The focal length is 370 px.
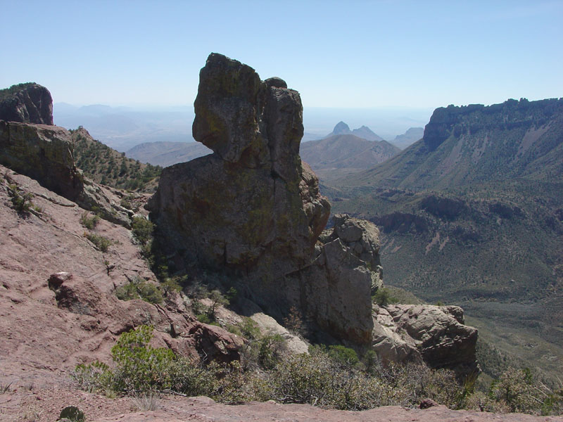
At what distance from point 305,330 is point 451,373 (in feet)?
30.5

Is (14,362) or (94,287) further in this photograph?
(94,287)

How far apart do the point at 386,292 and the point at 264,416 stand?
25378 mm

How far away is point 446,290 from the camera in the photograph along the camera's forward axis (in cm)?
7894

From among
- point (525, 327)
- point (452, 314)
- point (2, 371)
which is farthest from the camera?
point (525, 327)

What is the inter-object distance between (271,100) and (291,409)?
827 inches

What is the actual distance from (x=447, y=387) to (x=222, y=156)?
18898 mm

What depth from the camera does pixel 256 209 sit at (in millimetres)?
25172

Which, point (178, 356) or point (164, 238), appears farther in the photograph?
point (164, 238)

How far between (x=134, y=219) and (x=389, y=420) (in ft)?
64.4

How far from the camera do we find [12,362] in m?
9.55

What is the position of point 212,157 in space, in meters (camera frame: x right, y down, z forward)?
(-4.83, -3.70, 25.50)

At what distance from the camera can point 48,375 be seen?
31.4 feet

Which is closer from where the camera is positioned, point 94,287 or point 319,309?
point 94,287

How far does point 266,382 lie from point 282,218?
14.0 metres

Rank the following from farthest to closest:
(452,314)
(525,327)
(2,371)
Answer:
(525,327) → (452,314) → (2,371)

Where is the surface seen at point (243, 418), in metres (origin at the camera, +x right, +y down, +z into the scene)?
(-0.98, 5.40, 9.54)

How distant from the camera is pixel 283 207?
2567cm

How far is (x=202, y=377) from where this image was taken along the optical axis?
11742 millimetres

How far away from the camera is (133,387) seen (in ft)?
33.1

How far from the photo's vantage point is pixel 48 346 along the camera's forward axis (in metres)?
10.6

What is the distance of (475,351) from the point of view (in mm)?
27484

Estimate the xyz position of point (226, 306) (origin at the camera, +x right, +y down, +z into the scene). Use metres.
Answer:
(-3.38, 5.90, 22.66)
